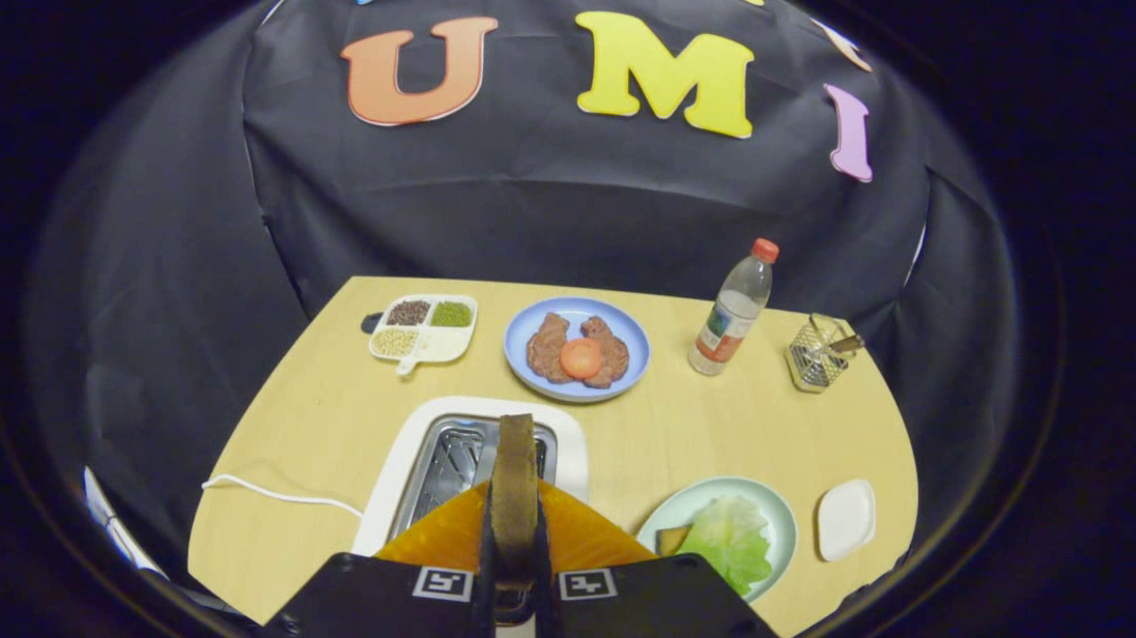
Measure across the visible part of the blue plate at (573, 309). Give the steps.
Real span ≈ 21.3 cm
Opposite edges: (504, 350), (650, 350)
Span in pixels = 650 − 504 = 146 px
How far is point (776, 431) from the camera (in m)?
0.352
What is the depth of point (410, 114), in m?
0.474
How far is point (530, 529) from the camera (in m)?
0.093
